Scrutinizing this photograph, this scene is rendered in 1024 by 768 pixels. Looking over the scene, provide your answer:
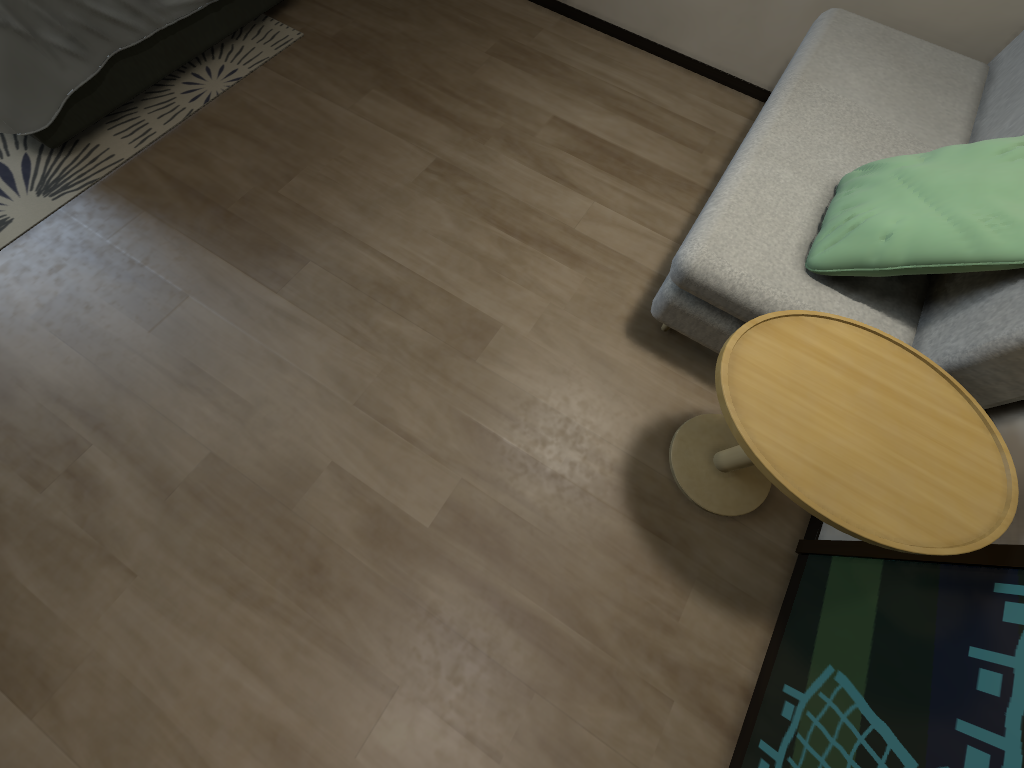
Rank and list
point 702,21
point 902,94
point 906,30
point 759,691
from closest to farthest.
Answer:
point 759,691 < point 902,94 < point 906,30 < point 702,21

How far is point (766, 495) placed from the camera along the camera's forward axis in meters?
1.28

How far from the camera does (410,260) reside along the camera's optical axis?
155.7 centimetres

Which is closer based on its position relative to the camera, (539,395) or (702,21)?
(539,395)

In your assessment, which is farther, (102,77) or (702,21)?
(702,21)

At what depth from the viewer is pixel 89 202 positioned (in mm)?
1582

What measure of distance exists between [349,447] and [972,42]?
9.022 feet

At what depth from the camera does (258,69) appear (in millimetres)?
1903

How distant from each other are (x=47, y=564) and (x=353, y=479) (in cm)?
86.6

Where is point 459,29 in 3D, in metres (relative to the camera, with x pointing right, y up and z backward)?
(-0.278, 1.875, -2.084)

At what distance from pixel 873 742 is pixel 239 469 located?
1699 mm

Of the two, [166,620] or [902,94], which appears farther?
[902,94]

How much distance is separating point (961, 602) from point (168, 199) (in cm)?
269.7

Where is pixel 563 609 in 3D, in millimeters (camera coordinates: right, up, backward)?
(151, -660, -1153)

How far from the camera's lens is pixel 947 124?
52.13 inches

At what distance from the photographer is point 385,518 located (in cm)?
121.8

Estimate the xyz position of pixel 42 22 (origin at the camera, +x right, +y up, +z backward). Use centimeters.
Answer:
(-168.9, 130.0, -141.7)

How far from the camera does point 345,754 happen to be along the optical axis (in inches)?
39.92

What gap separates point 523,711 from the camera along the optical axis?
106.3 cm

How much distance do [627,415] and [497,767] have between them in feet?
3.44

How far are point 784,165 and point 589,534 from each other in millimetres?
1294

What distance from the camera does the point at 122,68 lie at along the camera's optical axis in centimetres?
168.4

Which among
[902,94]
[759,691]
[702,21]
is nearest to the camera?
[759,691]
